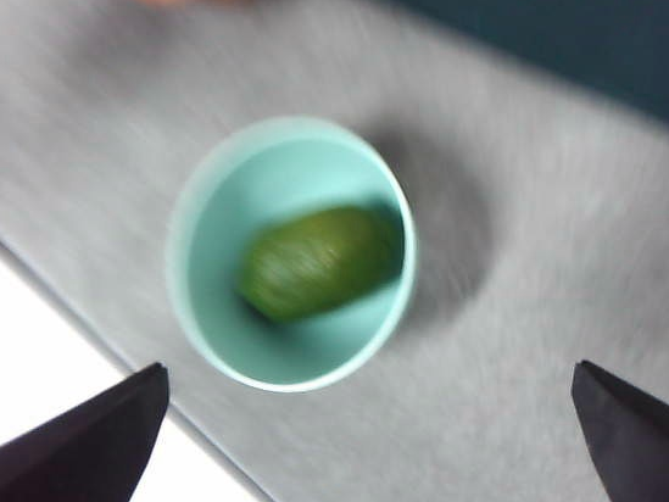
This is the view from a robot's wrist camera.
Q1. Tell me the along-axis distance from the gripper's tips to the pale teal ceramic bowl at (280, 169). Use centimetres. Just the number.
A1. 16.3

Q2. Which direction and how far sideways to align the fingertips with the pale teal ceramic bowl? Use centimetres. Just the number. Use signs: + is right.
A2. -4.5

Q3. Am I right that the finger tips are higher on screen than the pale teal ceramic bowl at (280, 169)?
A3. no

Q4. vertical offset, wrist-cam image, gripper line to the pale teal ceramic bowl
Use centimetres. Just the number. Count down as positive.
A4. -1.0

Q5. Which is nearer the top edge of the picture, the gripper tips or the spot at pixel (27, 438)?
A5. the gripper tips

